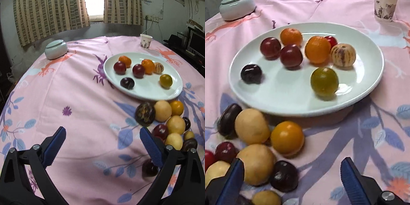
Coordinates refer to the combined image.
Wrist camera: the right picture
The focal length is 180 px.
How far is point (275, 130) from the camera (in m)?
0.19
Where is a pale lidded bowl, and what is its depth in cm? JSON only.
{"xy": [236, 5], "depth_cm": 52.1}
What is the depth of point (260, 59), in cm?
33.0
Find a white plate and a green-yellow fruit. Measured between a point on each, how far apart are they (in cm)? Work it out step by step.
White plate: pixel (290, 100), depth: about 25.3 cm
Green-yellow fruit: pixel (324, 82), depth: about 22.0 cm
Difference across the image: about 4.7 cm
Depth difference = 25.3 - 22.0 = 3.3 cm
Straight-line distance = sqrt(difference across the image^2 + depth difference^2) = sqrt(4.7^2 + 3.3^2) = 5.7 cm
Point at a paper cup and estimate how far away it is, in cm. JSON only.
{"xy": [385, 4], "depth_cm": 35.1}
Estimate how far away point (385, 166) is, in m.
0.17
